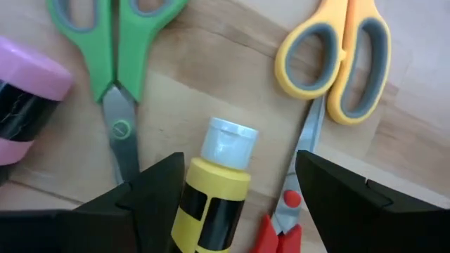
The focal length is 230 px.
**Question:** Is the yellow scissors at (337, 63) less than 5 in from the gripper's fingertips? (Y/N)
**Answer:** Y

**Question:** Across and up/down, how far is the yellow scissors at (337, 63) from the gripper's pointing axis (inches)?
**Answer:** You'd move 2.2 in right and 1.7 in up.

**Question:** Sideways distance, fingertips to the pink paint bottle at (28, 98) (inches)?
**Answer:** Close to 3.8 in left.

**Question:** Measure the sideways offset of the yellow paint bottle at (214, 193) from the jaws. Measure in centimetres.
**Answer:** Best guess: 1.5 cm left.

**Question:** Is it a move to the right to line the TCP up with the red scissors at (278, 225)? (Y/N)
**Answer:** Y

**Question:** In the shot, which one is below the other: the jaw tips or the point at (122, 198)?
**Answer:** In the shot, the point at (122, 198) is below the jaw tips.

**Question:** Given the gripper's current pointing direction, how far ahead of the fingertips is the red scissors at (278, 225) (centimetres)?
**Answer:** 1.8 cm ahead.

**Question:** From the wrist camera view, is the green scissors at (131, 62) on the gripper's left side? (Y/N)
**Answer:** Y

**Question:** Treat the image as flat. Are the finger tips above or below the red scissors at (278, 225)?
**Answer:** The finger tips appear above the red scissors at (278, 225) in the image.

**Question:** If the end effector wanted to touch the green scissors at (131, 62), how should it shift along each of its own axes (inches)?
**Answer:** It's 2.4 in left, 1.8 in up and 1.2 in forward in the gripper's frame.

